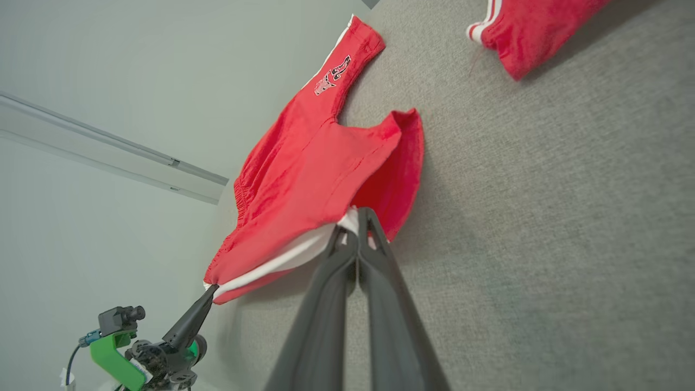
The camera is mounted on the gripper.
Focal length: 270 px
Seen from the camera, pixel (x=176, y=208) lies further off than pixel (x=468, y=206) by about 35.6 inches.
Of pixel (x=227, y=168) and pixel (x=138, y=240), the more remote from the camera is pixel (x=227, y=168).
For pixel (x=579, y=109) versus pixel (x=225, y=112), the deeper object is pixel (x=225, y=112).
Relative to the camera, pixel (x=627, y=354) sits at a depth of 3.6 inches.
